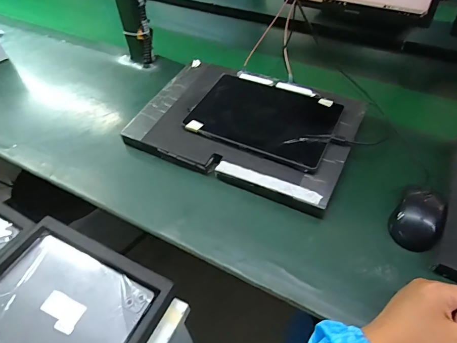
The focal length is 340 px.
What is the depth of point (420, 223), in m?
0.485
